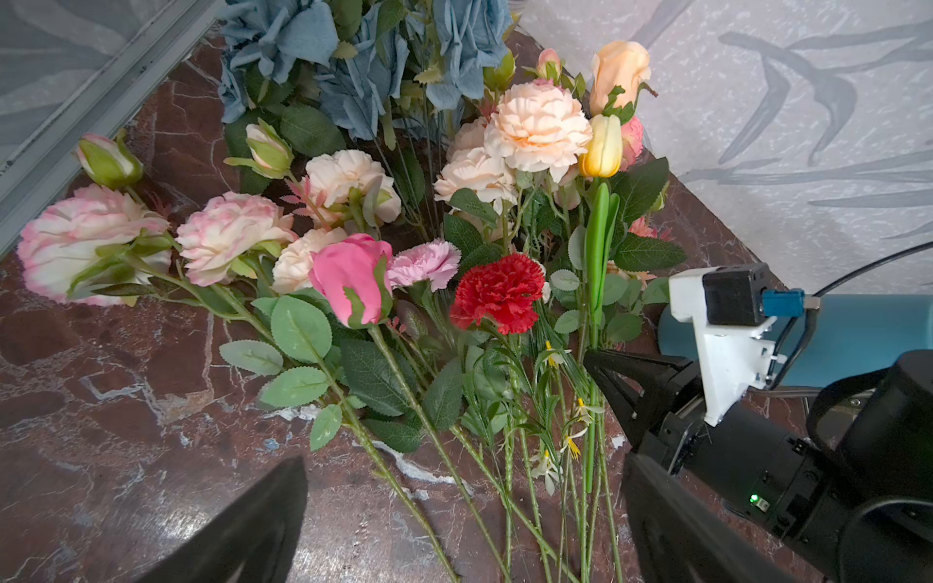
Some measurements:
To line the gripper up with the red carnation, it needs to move 2.5 cm right.
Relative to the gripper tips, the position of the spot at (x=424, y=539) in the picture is lower.
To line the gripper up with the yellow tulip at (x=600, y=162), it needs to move 10.5 cm right.
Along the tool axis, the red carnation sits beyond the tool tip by 14.3 cm.
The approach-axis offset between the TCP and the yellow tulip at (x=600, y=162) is 20.3 cm.
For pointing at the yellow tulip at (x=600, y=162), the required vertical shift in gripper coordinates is up.
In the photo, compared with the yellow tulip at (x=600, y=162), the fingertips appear lower.
